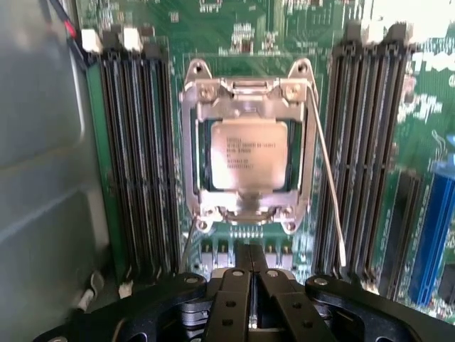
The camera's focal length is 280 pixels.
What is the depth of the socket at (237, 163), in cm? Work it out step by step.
True size: about 8.4 cm
Edge pixels: (183, 166), (327, 159)
Size in pixels = sqrt((327 - 183)^2 + (166 - 159)^2) = 144 px
Depth = focal length * true size / size in pixels = 280 * 8.4 / 144 = 16.3 cm
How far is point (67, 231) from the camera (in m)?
0.147
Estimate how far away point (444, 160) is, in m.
0.162
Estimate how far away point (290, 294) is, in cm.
9.1
